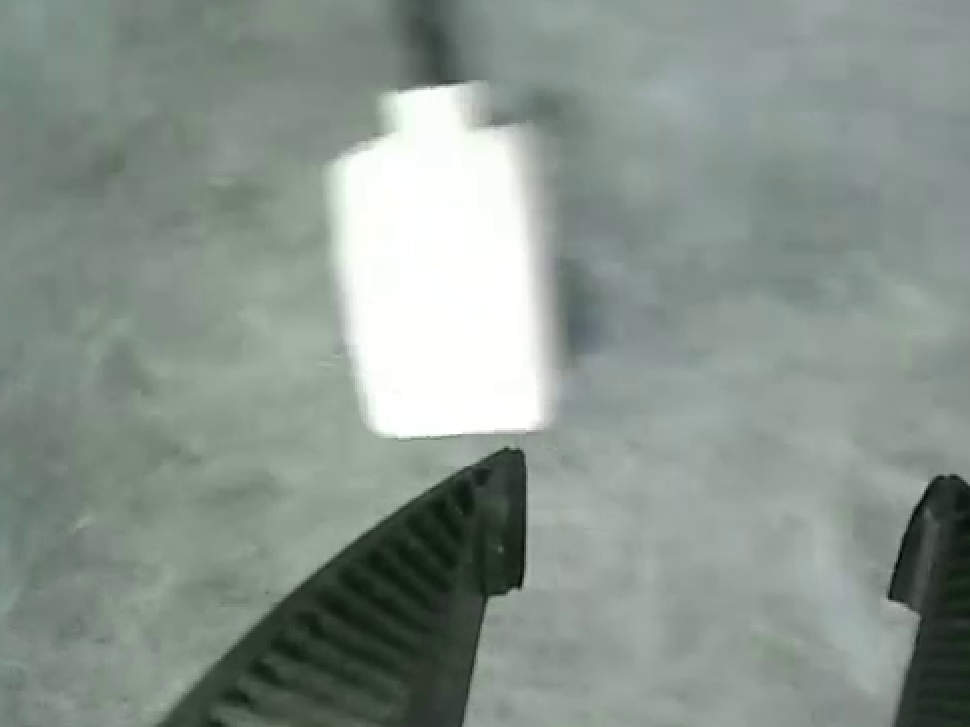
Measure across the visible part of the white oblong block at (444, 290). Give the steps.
Actual size ≈ 5.6 cm
Edges: (432, 88), (454, 434)
Size in the image = √((454 - 432)² + (434 - 88)²) = 347 px
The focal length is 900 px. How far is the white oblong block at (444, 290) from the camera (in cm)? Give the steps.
Depth = focal length · actual size / size in the image = 900 · 5.6 / 347 = 14.5 cm
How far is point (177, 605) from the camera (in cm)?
19.0
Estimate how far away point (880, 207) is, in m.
0.155
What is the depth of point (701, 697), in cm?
19.7
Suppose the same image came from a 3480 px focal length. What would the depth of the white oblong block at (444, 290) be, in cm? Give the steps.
Depth = focal length · actual size / size in the image = 3480 · 5.6 / 347 = 56.2 cm
